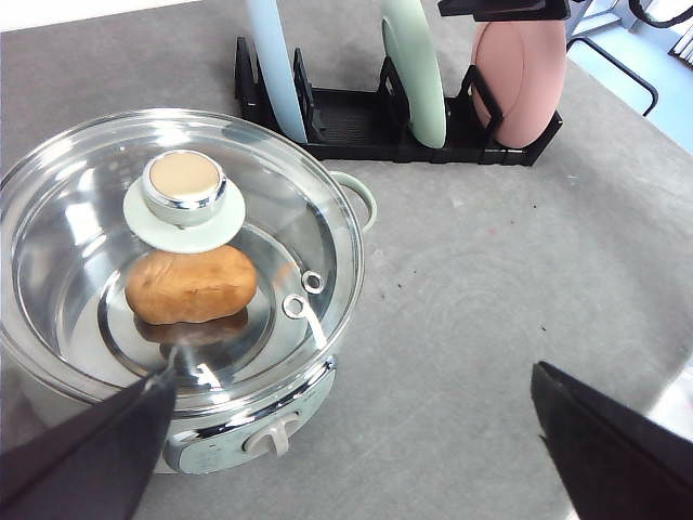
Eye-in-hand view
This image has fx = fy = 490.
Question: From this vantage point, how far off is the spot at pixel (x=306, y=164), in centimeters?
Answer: about 41.0 centimeters

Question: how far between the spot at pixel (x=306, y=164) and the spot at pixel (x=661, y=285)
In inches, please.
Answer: about 19.6 inches

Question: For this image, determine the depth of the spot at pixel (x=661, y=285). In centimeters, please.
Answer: about 63.4 centimeters

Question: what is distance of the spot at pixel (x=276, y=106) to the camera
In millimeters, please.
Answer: about 509 millimeters

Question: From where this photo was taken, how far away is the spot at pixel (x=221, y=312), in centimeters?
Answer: about 38.9 centimeters

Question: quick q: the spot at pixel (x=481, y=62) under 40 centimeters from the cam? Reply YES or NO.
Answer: NO

